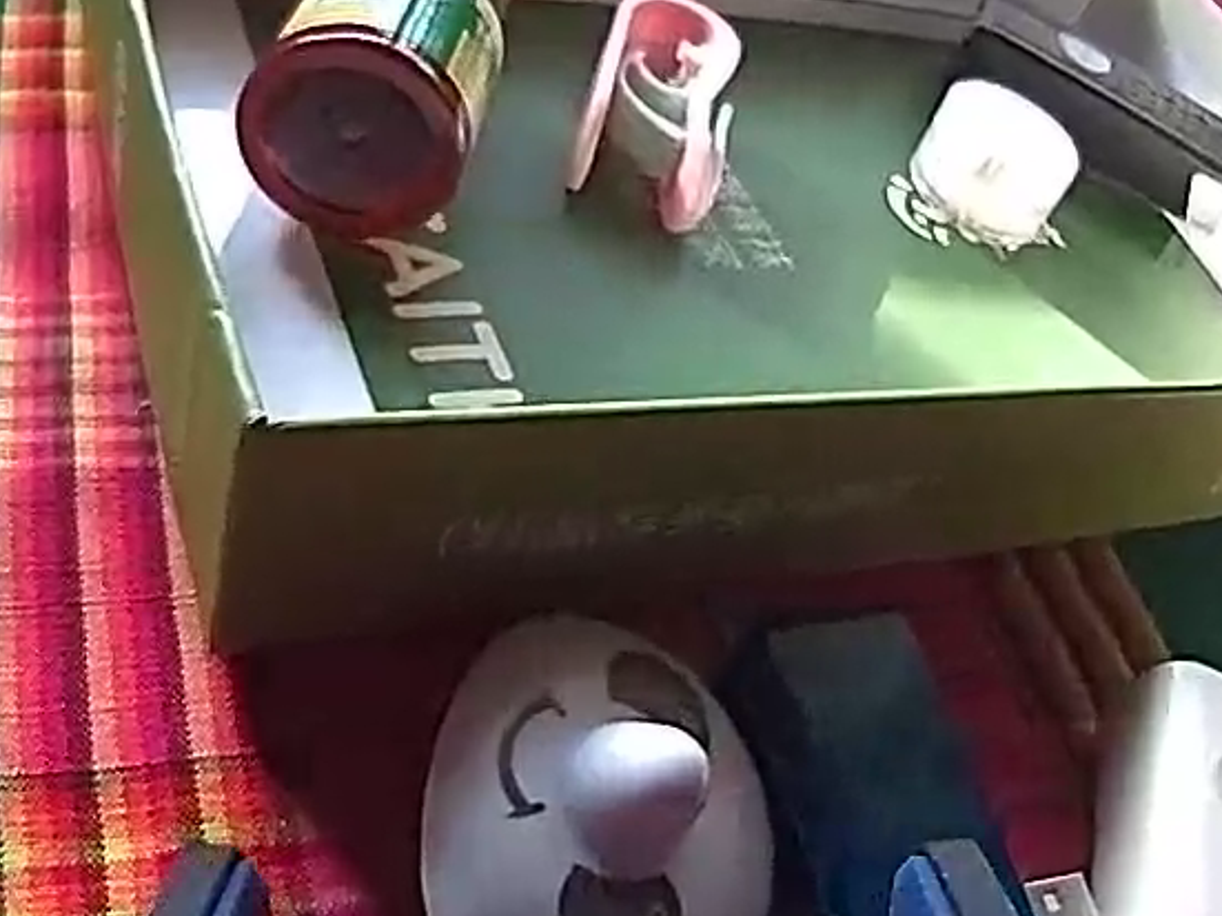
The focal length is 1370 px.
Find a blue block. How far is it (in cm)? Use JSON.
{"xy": [868, 766], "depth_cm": 14.2}
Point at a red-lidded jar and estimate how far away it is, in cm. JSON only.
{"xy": [380, 67], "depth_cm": 16.3}
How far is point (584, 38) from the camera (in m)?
0.236
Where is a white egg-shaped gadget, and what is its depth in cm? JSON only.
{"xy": [595, 866], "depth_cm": 11.9}
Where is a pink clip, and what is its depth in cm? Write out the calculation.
Location: (657, 83)
Opposite edges: (590, 92), (726, 125)
Size in pixels = sqrt((726 - 590)^2 + (125 - 92)^2) = 140 px
Actual size: about 2.2 cm
Depth = focal length * actual size / size in pixels = 1370 * 2.2 / 140 = 21.5 cm
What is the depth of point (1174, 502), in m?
0.194
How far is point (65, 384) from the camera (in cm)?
15.8
